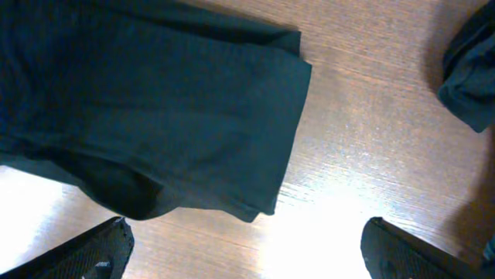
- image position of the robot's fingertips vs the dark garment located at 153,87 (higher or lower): lower
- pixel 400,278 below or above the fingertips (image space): below
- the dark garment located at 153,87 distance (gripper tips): 26 cm
